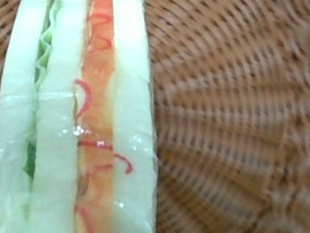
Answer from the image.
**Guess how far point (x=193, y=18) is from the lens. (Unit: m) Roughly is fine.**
0.24 meters, roughly.

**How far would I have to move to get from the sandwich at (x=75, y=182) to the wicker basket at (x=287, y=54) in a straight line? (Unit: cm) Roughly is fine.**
About 16 centimeters apart.

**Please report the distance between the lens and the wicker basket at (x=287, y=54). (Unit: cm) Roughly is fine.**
24 centimeters from the camera.

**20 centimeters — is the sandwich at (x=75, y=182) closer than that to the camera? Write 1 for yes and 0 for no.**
1

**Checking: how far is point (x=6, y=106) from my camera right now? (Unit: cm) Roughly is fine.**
It's roughly 14 centimeters from the lens.

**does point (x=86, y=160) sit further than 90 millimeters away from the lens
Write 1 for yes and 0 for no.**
1

